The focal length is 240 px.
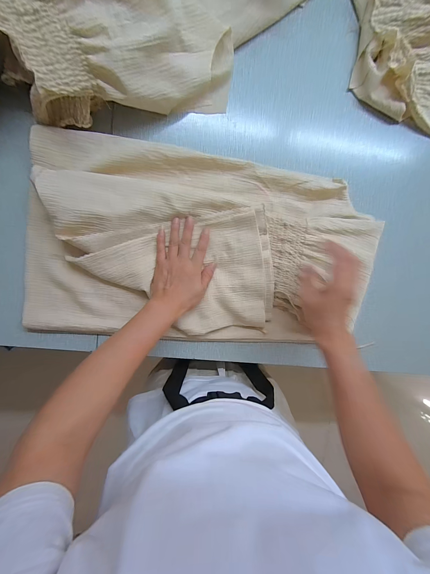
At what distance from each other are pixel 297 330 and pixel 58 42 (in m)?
0.595

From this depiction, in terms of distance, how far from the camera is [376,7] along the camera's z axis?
1.433 feet

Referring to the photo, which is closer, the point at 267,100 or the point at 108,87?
the point at 108,87

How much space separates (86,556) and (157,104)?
0.554 m

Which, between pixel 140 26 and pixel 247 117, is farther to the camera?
pixel 247 117

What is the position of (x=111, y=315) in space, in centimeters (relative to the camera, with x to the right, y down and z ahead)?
(-20.3, 5.6, 46.7)

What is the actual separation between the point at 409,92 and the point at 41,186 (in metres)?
0.677

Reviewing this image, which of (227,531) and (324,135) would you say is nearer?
(227,531)

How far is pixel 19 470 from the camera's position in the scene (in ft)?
0.769

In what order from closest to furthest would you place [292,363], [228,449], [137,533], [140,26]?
[137,533] < [228,449] < [140,26] < [292,363]

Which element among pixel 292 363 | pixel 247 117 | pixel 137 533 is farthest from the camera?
pixel 292 363

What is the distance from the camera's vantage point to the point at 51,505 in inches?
7.92

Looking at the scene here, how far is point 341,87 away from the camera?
47.4 cm

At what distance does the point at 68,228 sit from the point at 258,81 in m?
0.445

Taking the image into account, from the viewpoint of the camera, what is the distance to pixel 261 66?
1.492ft

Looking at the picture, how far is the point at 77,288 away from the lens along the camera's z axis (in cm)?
44.9

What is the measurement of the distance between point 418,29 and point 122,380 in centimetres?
77.7

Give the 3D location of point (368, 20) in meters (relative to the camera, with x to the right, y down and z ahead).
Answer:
(0.288, -0.500, 0.449)

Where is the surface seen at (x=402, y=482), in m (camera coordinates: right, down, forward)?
(0.238, 0.247, 0.303)

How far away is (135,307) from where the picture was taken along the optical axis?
477mm

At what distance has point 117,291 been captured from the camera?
46.7cm

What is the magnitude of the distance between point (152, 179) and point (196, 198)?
0.285ft

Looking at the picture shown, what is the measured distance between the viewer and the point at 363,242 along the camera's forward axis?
491mm
